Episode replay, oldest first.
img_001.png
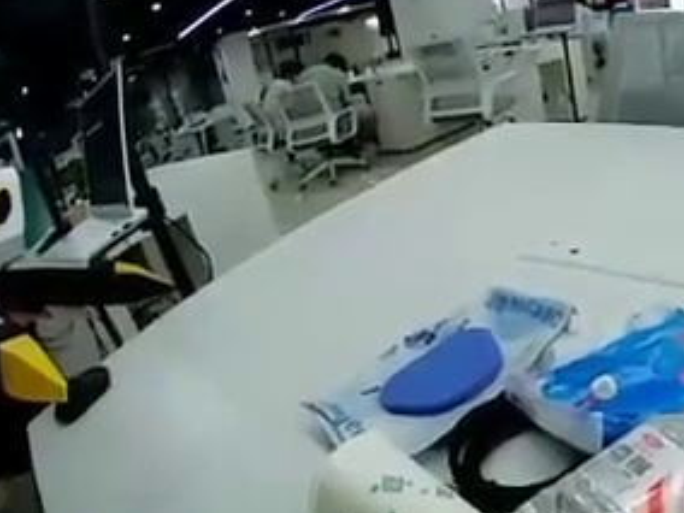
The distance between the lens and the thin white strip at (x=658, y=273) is 17.4 in.
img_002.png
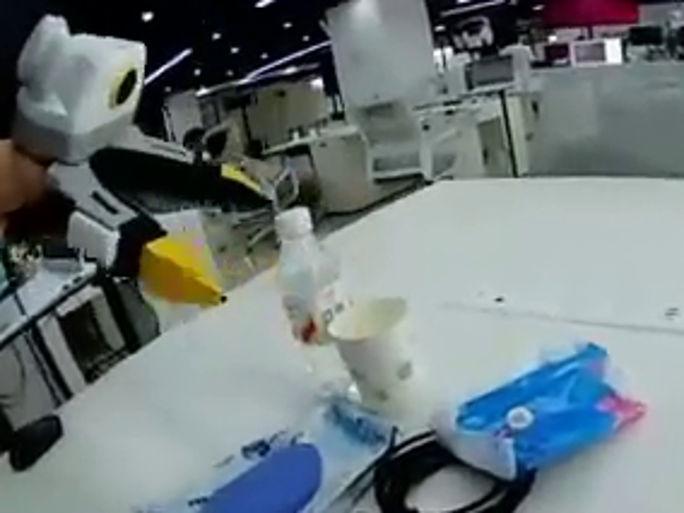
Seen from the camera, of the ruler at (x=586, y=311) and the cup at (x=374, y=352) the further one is the ruler.
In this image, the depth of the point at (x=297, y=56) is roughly 241.8 in.
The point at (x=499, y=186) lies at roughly 43.9 in from the camera.
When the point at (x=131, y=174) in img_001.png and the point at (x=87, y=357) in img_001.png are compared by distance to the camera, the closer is the point at (x=131, y=174) in img_001.png.
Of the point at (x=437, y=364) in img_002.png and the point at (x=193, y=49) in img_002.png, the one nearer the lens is the point at (x=437, y=364) in img_002.png.
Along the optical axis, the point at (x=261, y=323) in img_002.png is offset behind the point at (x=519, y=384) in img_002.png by 16.1 in.
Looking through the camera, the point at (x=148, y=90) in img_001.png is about 232.5 in away.
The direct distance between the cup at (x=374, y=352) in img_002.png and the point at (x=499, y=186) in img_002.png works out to 32.1 in.
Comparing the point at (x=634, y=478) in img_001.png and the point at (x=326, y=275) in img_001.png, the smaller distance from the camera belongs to the point at (x=634, y=478) in img_001.png.
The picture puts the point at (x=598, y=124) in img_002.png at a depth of 44.1 in.
